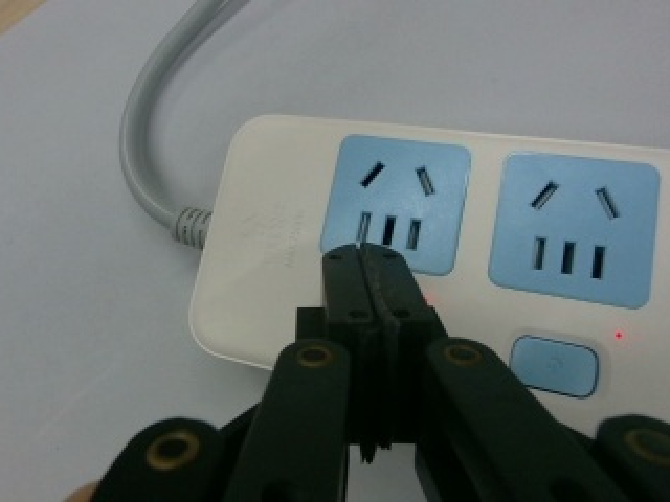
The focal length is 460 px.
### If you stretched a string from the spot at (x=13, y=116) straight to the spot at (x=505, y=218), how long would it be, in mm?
Roughly 203mm

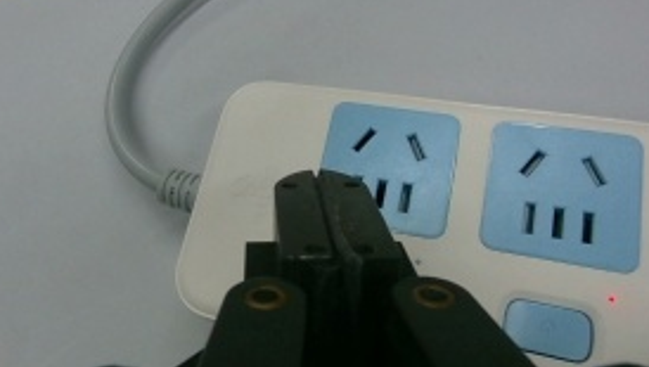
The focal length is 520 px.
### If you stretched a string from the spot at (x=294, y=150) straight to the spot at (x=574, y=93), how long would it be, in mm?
Roughly 94mm

